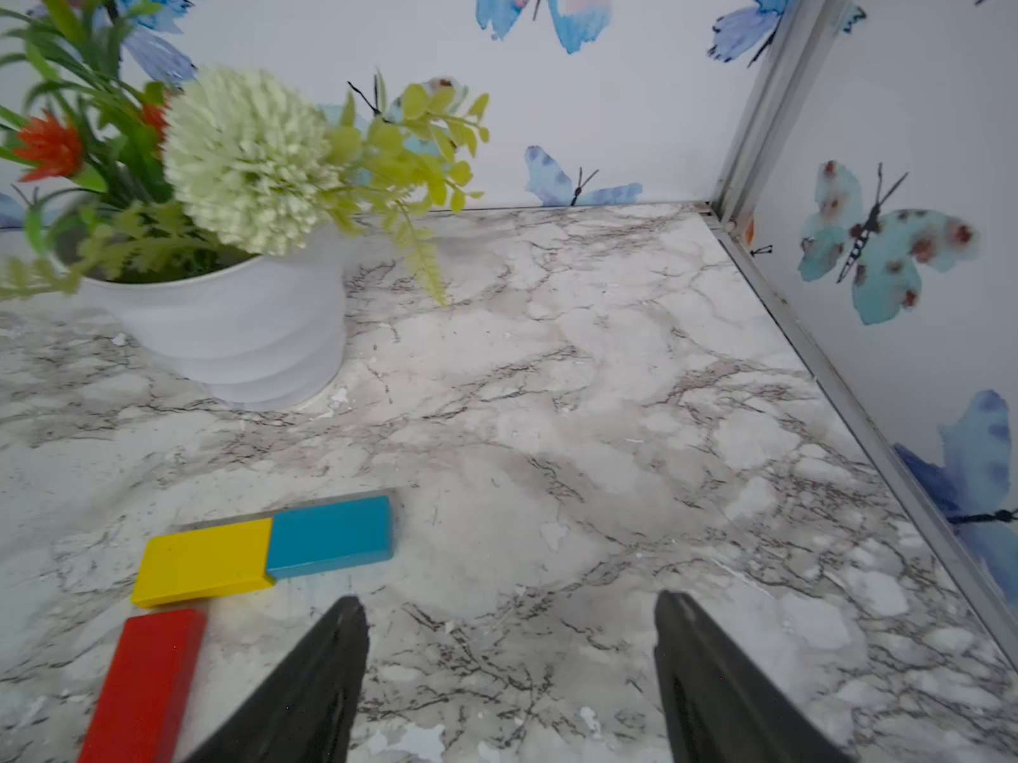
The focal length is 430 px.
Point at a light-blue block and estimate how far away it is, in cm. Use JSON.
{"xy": [334, 536], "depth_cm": 22.3}
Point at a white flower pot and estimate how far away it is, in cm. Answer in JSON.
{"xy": [245, 329], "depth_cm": 21.5}
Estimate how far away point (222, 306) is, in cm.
19.9
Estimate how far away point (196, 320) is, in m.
0.200
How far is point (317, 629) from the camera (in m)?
0.082
